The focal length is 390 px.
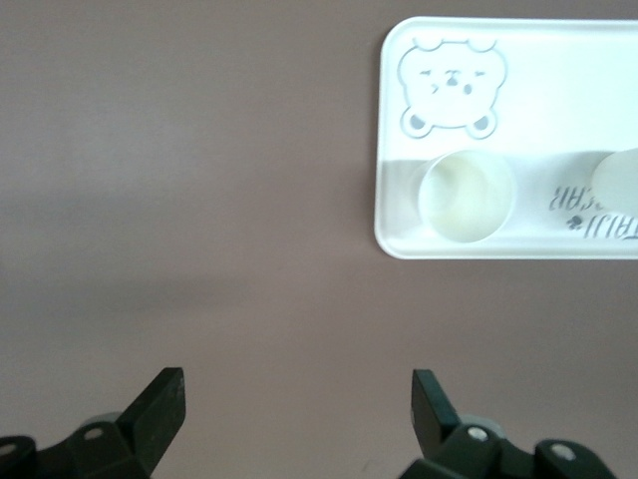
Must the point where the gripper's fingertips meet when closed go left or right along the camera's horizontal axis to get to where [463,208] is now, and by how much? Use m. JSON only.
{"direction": "right", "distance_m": 0.147}

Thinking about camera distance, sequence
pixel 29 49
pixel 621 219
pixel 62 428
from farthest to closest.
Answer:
1. pixel 62 428
2. pixel 621 219
3. pixel 29 49

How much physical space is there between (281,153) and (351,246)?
0.12 meters

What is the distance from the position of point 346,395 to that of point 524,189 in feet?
0.94

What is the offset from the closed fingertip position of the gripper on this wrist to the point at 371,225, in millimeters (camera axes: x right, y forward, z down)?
(60, 225, -81)

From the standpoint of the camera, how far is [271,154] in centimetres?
37.2

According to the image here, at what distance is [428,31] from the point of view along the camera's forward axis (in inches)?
13.77

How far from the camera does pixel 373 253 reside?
395 millimetres

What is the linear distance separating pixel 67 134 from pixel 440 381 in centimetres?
45.7

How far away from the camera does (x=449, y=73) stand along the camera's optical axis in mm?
359

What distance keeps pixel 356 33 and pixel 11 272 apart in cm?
41.5

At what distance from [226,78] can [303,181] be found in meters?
0.12

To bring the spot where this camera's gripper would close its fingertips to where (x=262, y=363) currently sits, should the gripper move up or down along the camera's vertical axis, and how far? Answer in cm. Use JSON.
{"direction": "down", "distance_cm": 6.7}

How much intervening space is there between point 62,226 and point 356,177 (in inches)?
11.66

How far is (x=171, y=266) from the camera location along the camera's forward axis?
393mm

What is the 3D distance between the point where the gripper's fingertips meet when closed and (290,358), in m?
0.26

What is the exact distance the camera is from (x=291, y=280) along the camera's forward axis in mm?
399

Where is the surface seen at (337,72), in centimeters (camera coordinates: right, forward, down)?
(1.4, 35.9, -16.0)

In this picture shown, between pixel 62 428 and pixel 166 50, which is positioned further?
pixel 62 428

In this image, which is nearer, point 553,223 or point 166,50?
point 166,50

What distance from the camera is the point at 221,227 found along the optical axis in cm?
38.6

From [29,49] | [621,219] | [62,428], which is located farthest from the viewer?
[62,428]

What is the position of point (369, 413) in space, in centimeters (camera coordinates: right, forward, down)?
(5.3, 43.3, 19.1)

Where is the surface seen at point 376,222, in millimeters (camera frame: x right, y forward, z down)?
(53, 378, -21)

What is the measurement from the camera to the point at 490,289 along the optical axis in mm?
407

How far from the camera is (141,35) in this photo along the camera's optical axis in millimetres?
348

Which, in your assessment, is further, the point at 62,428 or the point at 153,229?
the point at 62,428
